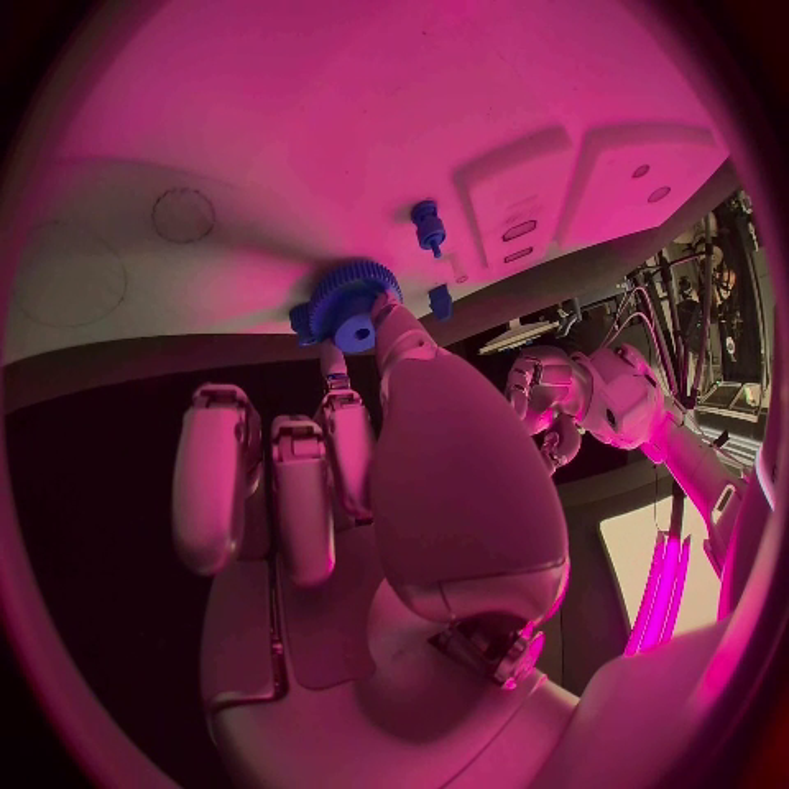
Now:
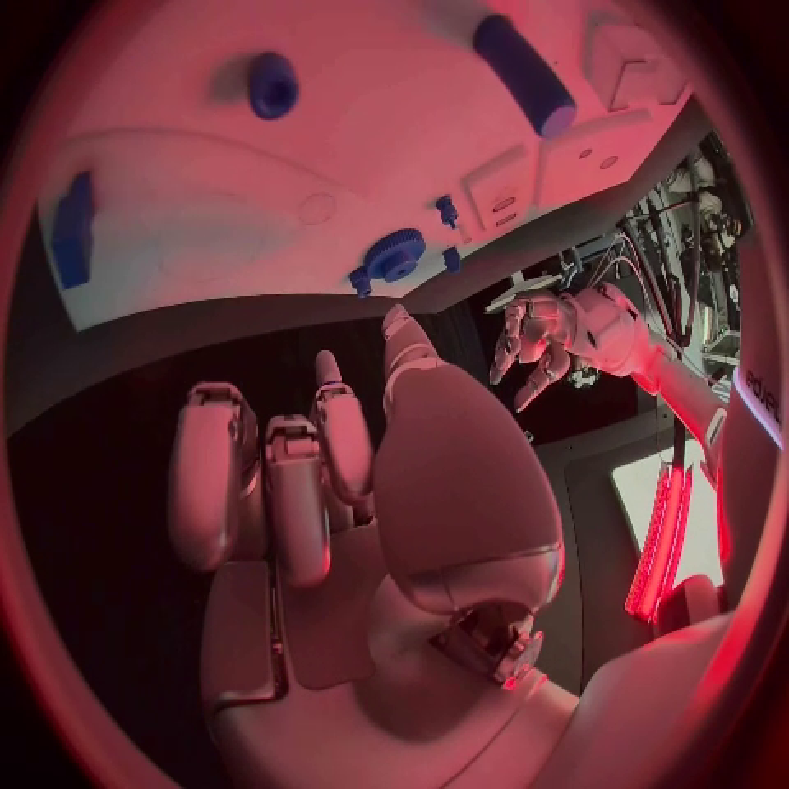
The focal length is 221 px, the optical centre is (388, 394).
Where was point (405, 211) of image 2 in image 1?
[357, 222]
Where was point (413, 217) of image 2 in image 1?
[374, 237]
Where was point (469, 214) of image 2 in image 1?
[466, 237]
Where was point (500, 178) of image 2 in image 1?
[521, 179]
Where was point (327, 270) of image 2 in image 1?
[253, 307]
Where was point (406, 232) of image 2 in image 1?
[365, 258]
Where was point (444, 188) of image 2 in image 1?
[427, 185]
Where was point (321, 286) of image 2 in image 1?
[254, 326]
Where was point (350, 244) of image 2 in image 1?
[275, 272]
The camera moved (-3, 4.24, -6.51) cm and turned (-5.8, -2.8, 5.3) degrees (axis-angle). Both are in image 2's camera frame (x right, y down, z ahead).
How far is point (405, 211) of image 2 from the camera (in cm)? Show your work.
Same point in image 1: (357, 222)
Lens distortion: too large to triangulate
Depth by eye ≈ 15.1 cm
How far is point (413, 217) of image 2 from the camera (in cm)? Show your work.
Same point in image 1: (374, 237)
Lens distortion: too large to triangulate
Depth by eye ≈ 16.4 cm
